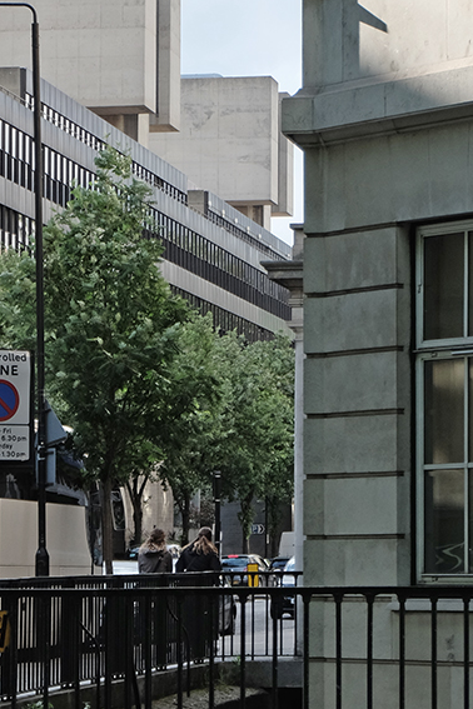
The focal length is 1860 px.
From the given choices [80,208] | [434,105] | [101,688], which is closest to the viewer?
[434,105]

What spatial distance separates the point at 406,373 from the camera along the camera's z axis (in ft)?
41.0

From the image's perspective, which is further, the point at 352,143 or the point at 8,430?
the point at 8,430

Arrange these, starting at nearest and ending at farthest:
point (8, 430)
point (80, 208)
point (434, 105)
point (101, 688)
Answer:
point (434, 105) → point (101, 688) → point (8, 430) → point (80, 208)

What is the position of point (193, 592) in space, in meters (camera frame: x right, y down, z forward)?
(-0.24, 1.30, 10.22)

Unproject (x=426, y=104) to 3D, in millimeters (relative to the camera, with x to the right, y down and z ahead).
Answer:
(1247, -1646, 12181)

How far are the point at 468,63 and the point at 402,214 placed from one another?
3.64 ft

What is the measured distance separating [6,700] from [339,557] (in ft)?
8.96

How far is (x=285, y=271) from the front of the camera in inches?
1121

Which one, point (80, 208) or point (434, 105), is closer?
point (434, 105)

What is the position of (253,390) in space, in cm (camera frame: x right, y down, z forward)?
(71, 152, 7794)

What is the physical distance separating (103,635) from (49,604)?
42 centimetres

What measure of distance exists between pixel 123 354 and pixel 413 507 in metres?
30.1

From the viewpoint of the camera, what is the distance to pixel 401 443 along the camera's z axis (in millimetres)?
12408

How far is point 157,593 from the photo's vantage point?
10.3 metres

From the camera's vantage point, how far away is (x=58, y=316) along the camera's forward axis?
141 feet

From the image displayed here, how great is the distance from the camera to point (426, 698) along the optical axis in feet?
39.8

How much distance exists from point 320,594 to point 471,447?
2247 millimetres

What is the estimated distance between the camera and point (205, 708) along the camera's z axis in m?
16.6

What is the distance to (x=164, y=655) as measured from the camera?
44.0 ft

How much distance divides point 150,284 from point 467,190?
31.2 meters

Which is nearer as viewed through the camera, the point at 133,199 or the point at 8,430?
the point at 8,430

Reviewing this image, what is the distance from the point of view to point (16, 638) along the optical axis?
11524 mm
